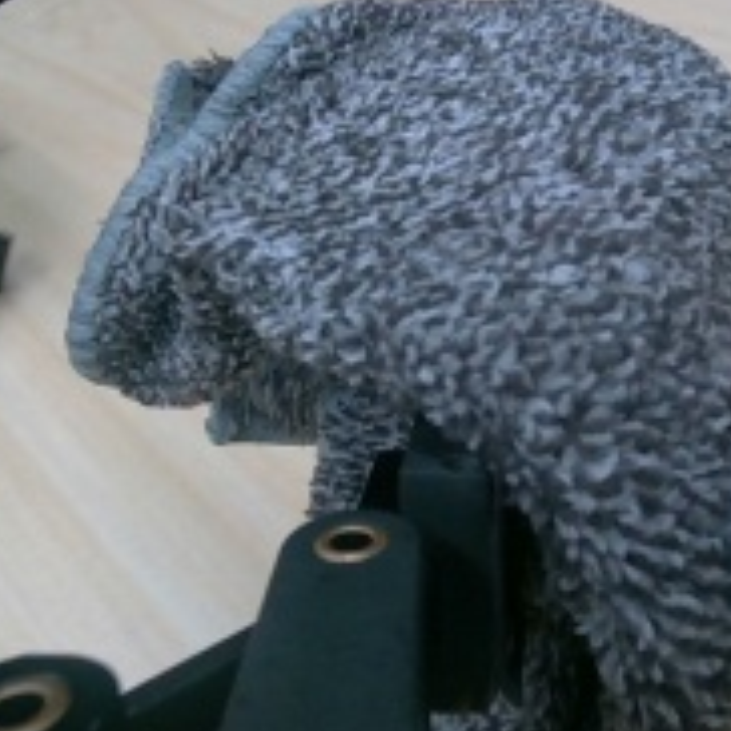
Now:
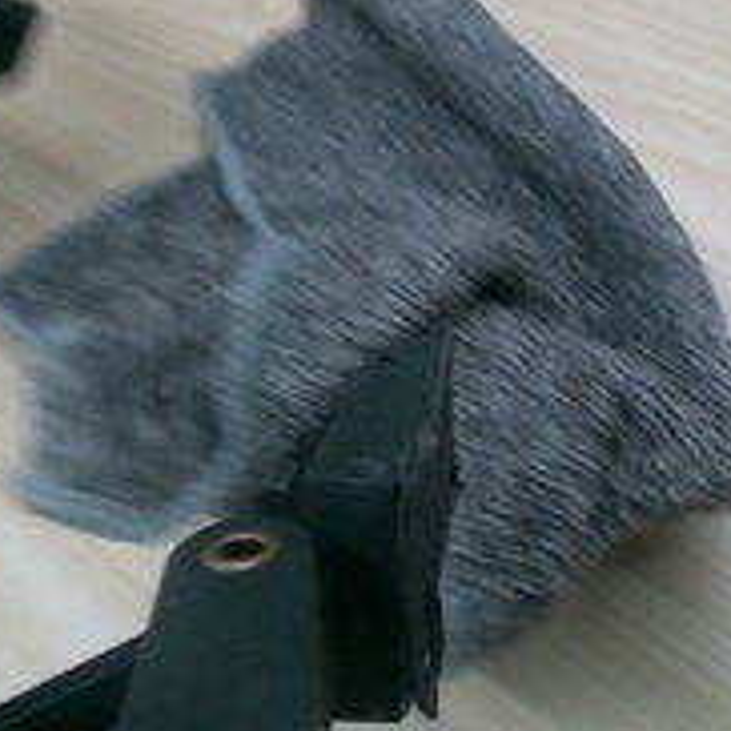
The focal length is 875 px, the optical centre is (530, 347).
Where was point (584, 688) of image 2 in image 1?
out of view
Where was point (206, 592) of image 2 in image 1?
on the gripper
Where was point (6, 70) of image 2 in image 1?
moved
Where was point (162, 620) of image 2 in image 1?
on the gripper
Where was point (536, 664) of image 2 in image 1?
out of view
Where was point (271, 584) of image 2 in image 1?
on the gripper
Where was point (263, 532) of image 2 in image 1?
on the gripper
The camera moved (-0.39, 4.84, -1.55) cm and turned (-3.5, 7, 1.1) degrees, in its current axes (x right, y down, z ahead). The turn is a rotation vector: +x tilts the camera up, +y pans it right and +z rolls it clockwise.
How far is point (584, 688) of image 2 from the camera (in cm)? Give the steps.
Same point in image 1: out of view, so can't triangulate
Depth by eye ≈ 17.6 cm
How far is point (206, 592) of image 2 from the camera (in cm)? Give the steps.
Same point in image 1: it moves with the camera, so can't triangulate
Depth by eye ≈ 6.5 cm
